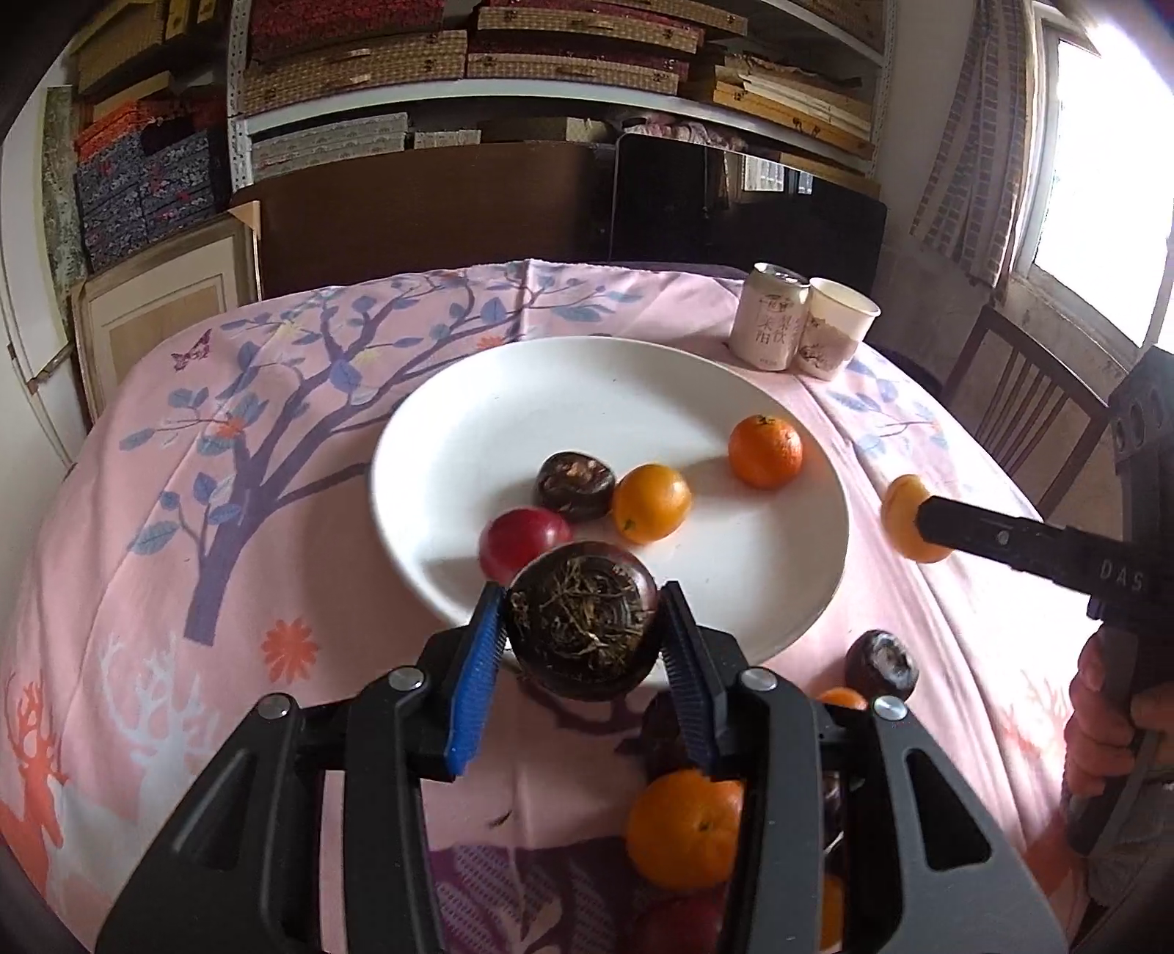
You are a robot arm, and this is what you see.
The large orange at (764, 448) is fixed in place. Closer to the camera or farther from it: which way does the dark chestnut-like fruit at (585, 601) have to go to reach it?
Farther.
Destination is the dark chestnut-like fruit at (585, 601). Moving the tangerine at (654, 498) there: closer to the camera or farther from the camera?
Closer.
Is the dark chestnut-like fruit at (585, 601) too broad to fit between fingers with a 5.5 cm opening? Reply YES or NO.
NO.
